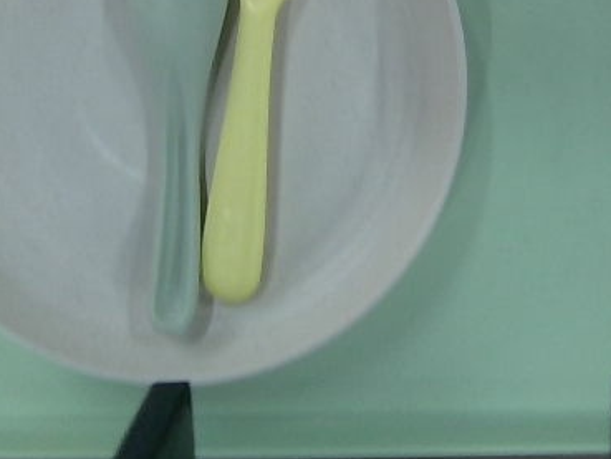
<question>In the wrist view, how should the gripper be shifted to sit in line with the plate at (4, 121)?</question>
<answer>Left by 13.6 centimetres; up by 4.6 centimetres.</answer>
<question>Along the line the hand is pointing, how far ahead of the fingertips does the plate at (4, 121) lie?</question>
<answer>12.3 centimetres.</answer>
